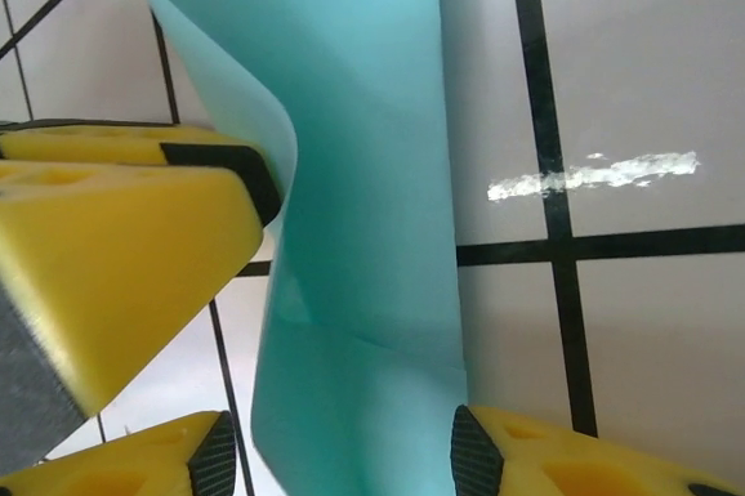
To center the gripper's aim on the blue paper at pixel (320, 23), which vertical direction in the camera picture? Answer in a sentence. -> To be aimed dead at the blue paper, I should move in my camera view up.
Determine the left-right offset of the blue paper from the fingertips. (Unit: centimeters) Answer in a sentence. -> The horizontal offset in the image from the tool tip to the blue paper is 0.5 cm left.
How far ahead along the tool axis is the blue paper from the TCP? (Unit: centimeters) Answer in a sentence. -> To be level with the blue paper, the gripper must still advance 4.3 cm.
